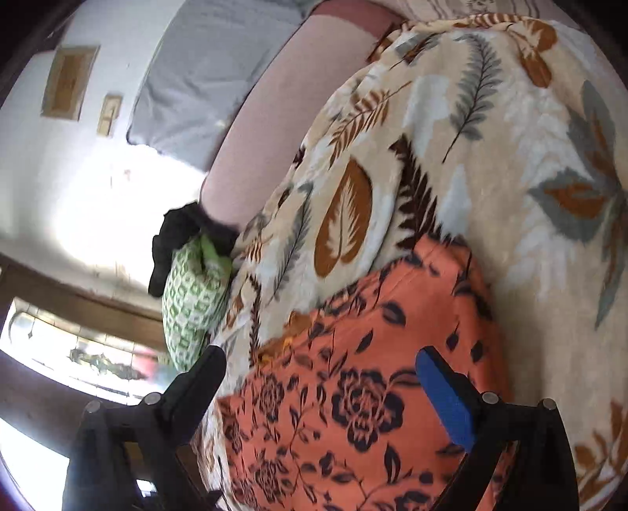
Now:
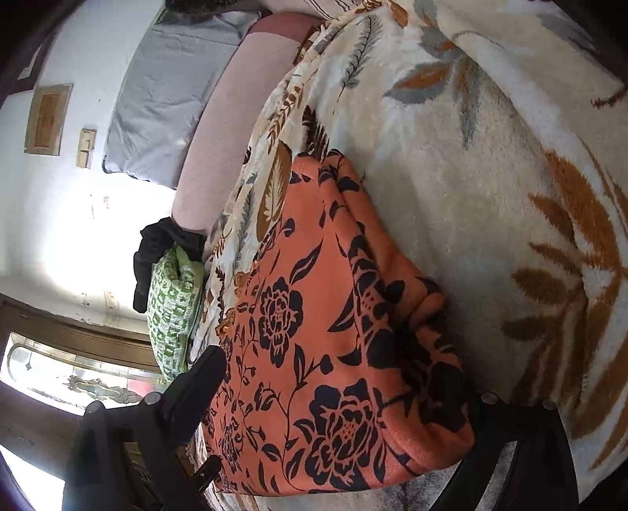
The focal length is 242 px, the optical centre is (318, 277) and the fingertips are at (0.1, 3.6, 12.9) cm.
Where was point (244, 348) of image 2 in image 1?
[305, 406]
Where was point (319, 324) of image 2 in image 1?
[425, 440]
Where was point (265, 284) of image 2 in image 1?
[348, 361]
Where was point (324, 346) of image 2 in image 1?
[427, 462]
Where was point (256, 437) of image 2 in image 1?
[318, 496]
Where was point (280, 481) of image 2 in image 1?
out of view
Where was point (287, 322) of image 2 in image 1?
[378, 417]
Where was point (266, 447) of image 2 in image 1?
[330, 507]
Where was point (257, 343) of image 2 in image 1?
[327, 413]
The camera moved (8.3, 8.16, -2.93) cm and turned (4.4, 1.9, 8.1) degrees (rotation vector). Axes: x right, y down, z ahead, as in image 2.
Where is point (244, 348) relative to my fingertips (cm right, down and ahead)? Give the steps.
Match in image 1: (305, 406)
Lens distortion: too large to triangulate
Estimated depth ≈ 25.7 cm
Right of the camera ≈ -8.4 cm
Down from the camera ≈ 8.0 cm
From the fingertips = (right, down, depth) − fingertips = (-8.4, 8.0, 25.7) − (0.1, 3.6, 12.9) = (-8.5, 4.4, 12.8) cm
If I closed now, would that point be between the fingertips? no
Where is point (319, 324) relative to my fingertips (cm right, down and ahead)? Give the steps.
Match in image 1: (425, 440)
Lens distortion: too large to triangulate
Estimated depth ≈ 14.7 cm
Right of the camera = (x − centre x) × depth / focal length = (319 − 318) × 14.7 / 242 = 0.1 cm
Down from the camera = (y − centre y) × depth / focal length = (324 − 277) × 14.7 / 242 = 2.9 cm
From the fingertips = (right, down, depth) − fingertips = (0.1, 2.9, 14.7) − (0.1, 3.6, 12.9) = (0.0, -0.7, 1.8) cm
If I closed now, would that point be between the fingertips? no
